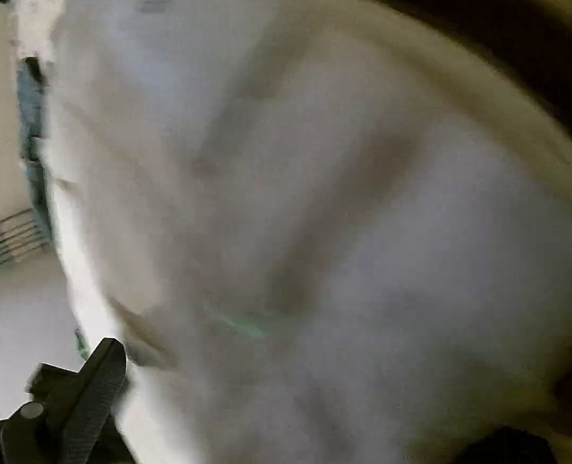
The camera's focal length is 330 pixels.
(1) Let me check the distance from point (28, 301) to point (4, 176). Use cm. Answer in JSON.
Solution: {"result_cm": 89.9}
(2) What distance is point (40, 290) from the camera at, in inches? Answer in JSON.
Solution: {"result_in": 70.9}
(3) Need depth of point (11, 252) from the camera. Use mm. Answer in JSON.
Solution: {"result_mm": 1704}
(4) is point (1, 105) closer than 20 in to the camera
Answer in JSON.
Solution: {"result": false}
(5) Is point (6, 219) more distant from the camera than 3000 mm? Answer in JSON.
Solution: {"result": false}
